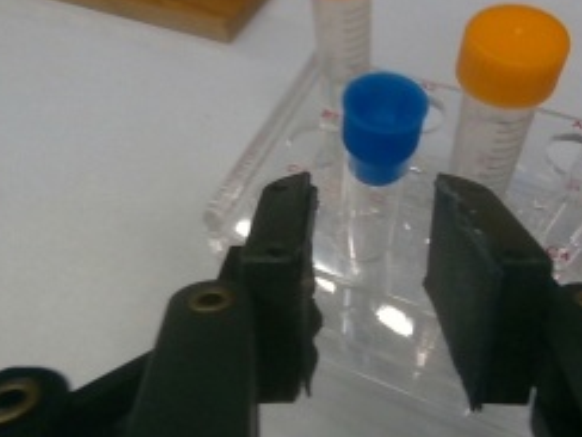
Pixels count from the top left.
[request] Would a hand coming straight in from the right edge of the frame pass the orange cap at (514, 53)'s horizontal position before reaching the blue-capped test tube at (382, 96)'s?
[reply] Yes
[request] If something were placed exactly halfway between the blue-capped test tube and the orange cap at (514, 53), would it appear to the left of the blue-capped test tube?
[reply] No
